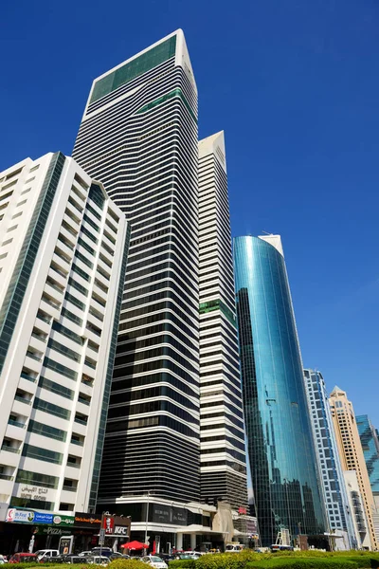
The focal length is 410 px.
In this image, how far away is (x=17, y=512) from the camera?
51.2m

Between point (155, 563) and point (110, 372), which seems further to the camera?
point (110, 372)

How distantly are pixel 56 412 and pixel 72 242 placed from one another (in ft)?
104

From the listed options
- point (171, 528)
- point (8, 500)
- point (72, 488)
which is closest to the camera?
point (8, 500)

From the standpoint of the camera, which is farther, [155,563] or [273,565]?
[155,563]

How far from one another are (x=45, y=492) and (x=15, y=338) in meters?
22.3

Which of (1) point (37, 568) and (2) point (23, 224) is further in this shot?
(2) point (23, 224)

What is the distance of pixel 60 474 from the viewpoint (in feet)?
197

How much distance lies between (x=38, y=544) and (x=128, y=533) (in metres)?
17.4

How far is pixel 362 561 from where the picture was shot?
36.2 m

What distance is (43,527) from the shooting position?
54.5 m

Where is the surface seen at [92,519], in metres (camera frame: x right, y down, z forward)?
(-14.61, 35.28, 60.97)

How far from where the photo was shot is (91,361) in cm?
7325

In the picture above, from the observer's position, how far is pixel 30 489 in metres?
55.3

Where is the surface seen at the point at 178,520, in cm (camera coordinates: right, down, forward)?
(-213, 4608, 7931)

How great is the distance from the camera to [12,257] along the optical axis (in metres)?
68.2

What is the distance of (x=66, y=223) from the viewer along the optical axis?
7825 centimetres

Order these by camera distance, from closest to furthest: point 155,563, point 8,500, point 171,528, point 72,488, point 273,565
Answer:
point 273,565 < point 155,563 < point 8,500 < point 72,488 < point 171,528

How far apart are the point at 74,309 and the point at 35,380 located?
1646 cm

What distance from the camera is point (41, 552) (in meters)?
42.9

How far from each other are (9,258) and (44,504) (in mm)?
38431

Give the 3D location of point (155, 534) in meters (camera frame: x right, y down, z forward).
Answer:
(-6.07, 45.05, 73.12)

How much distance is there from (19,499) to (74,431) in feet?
41.7
